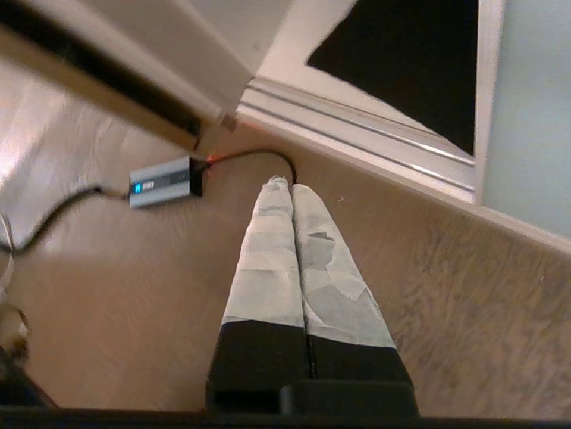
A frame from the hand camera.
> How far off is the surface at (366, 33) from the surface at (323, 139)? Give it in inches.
Close to 8.7 inches.
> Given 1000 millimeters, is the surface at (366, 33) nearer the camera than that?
Yes
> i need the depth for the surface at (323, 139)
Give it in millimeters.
The camera is 837 millimeters from the surface at (323, 139).
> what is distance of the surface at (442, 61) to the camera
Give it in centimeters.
Roughly 67.4 centimeters.
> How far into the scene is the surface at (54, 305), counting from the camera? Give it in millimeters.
That's 1230 millimeters.
